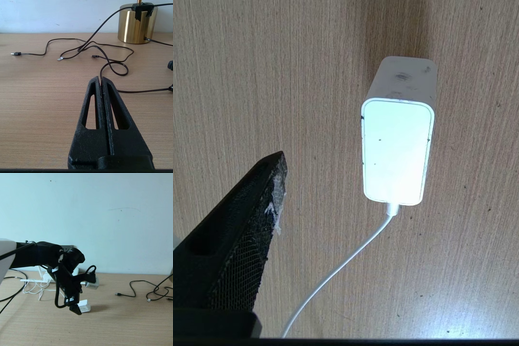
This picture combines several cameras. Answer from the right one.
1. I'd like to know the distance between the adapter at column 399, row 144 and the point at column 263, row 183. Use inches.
~2.3 in
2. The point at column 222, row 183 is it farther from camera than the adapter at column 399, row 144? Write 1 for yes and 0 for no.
1
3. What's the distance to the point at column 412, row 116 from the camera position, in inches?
~4.7 in
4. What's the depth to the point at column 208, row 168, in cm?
~22.6 cm
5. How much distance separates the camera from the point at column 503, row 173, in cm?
~17.5 cm
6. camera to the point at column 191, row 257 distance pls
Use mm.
~76 mm
